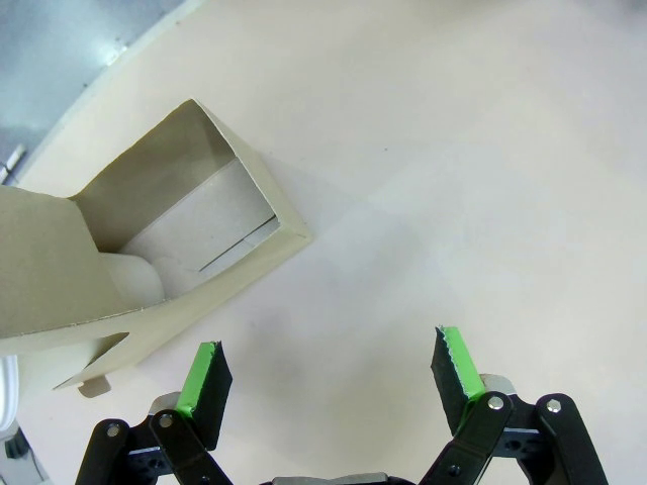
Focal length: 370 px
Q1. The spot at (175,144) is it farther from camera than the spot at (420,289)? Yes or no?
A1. no

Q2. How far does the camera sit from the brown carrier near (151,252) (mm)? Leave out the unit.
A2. 264

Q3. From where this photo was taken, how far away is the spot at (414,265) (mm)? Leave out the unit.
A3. 234

